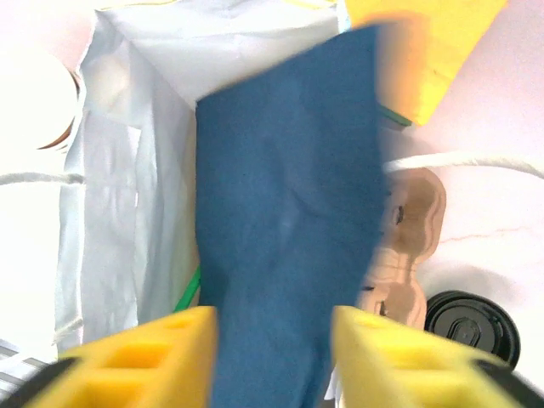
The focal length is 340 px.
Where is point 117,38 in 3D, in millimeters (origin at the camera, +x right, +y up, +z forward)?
(-72, 78, 156)

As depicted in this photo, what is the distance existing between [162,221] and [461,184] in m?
0.344

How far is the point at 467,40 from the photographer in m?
0.341

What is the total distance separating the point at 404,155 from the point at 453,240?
0.116 meters

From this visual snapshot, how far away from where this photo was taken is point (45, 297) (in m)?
0.412

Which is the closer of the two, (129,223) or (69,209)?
(69,209)

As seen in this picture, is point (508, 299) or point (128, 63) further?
point (508, 299)

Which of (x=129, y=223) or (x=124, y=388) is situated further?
(x=129, y=223)

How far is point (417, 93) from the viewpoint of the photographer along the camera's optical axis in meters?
0.330

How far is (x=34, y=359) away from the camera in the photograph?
40.8 centimetres

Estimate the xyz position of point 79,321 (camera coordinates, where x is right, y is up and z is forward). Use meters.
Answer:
(-0.085, -0.053, 0.148)

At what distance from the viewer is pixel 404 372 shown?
0.197ft

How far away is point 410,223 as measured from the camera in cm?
36.2

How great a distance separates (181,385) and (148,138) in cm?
16.0

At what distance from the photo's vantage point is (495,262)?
386 millimetres

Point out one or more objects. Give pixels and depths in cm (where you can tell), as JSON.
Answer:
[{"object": "blurred blue napkin", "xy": [289, 221]}, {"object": "cardboard cup carrier", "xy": [408, 246], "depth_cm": 35.3}, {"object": "loose black lid", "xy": [472, 327], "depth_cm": 35.6}]

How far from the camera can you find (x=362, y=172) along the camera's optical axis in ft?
0.559

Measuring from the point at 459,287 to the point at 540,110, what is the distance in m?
0.229
